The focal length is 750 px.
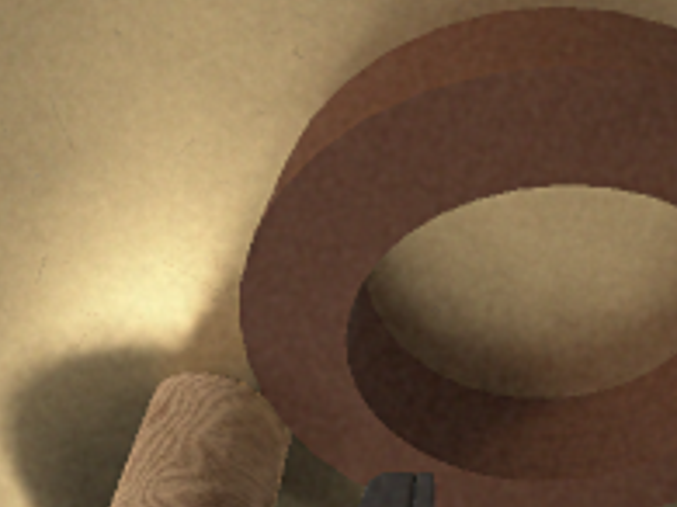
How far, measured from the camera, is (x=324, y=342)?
0.442 feet

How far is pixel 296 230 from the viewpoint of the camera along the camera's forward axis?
12.0cm

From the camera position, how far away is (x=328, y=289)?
0.415ft

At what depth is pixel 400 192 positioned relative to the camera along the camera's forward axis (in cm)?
11.2

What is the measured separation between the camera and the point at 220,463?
0.165m

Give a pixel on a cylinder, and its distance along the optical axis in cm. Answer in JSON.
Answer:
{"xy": [196, 501], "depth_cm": 15.6}

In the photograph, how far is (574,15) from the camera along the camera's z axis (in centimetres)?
10.9
